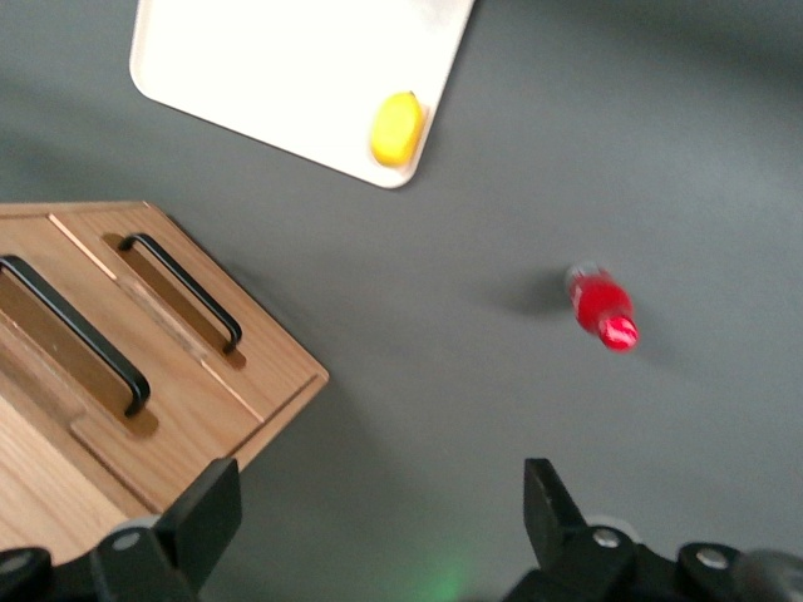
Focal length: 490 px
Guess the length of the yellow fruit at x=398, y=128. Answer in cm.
8.1 centimeters
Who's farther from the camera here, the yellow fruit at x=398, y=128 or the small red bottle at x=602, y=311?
the yellow fruit
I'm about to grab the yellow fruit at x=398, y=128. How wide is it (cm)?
5.4 centimeters
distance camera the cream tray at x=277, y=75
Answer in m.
0.570 meters
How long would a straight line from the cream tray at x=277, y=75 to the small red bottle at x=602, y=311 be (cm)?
45.2 centimeters
